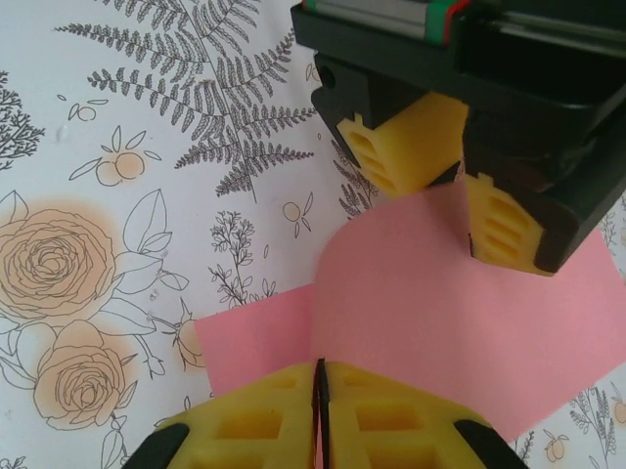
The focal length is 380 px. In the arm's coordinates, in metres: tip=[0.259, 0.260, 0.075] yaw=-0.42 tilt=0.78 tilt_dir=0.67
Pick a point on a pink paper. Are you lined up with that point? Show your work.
Pink paper: at (248, 342)
Going straight down, the gripper lands at: (253, 361)
Gap right in the image ≈ -0.001 m
Gap up in the image ≈ 0.008 m
Image right, in the arm's axes = (cos(yaw), sin(yaw)) = (cos(-0.42), sin(-0.42)) = (0.913, -0.408)
Image up, in the arm's axes = (-sin(yaw), cos(yaw)) = (0.408, 0.913)
Move = gap right × image right + gap up × image up = -0.001 × (0.913, -0.408) + 0.008 × (0.408, 0.913) = (0.002, 0.008) m
Goal = tip + move = (0.259, 0.260) + (0.002, 0.008) = (0.261, 0.268) m
Length of the move = √(0.002² + 0.008²) = 0.008 m
Lined up (within 0.02 m)? 0.008 < 0.02, so yes
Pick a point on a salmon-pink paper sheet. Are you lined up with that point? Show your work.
Salmon-pink paper sheet: at (409, 310)
Going straight down, the gripper lands at: (253, 361)
Gap right in the image ≈ 0.048 m
Gap up in the image ≈ 0.018 m
Image right, in the arm's axes = (cos(yaw), sin(yaw)) = (cos(-0.42), sin(-0.42)) = (0.913, -0.408)
Image up, in the arm's axes = (-sin(yaw), cos(yaw)) = (0.408, 0.913)
Move = gap right × image right + gap up × image up = 0.048 × (0.913, -0.408) + 0.018 × (0.408, 0.913) = (0.051, -0.003) m
Goal = tip + move = (0.259, 0.260) + (0.051, -0.003) = (0.310, 0.257) m
Length of the move = √(0.051² + (-0.003)²) = 0.051 m
Lined up (within 0.02 m)? 0.051 ≥ 0.02, so no
